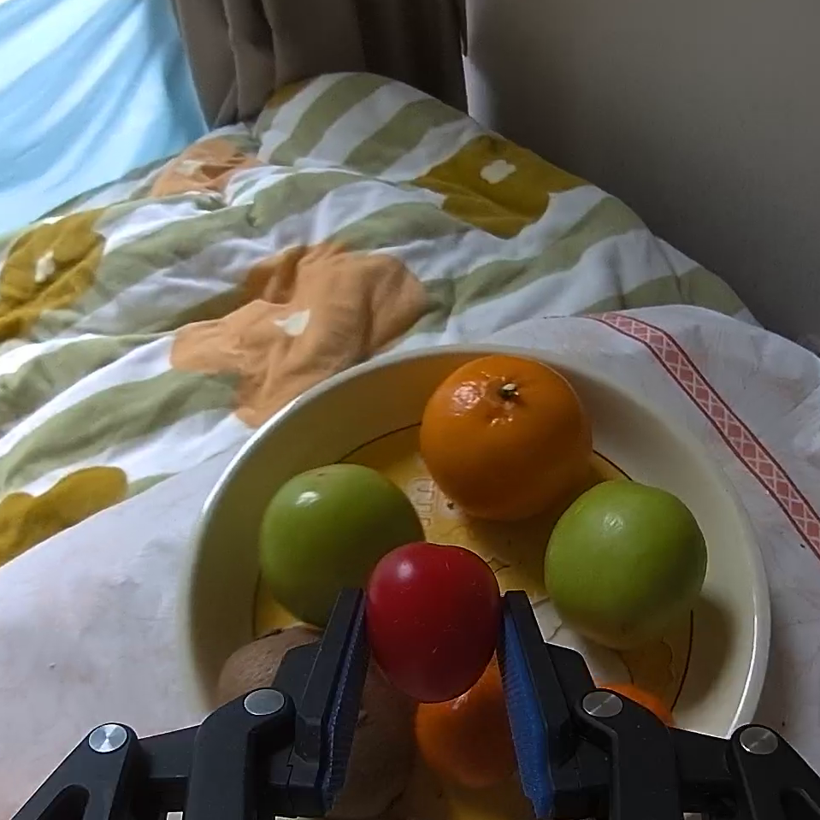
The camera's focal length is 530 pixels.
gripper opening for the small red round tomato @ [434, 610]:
0.03 m
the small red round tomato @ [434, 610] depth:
0.10 m
